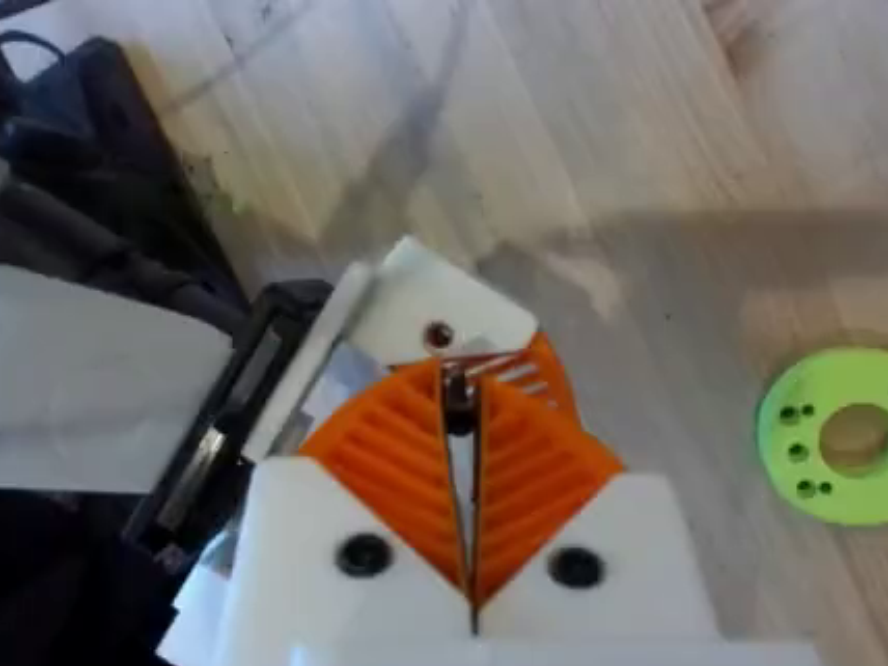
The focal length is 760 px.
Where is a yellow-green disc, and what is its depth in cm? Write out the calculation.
Location: (870, 494)
Endpoints: (857, 347), (857, 523)
Span in the image = 523 - 347 = 176 px
True span ≈ 8.7 cm
Distance from the camera = focal length × true span / span in the image = 760 × 8.7 / 176 = 37.6 cm
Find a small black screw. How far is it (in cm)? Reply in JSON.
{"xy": [362, 552], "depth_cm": 14.1}
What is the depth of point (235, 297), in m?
0.44
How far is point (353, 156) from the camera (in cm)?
41.5
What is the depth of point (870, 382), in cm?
36.1
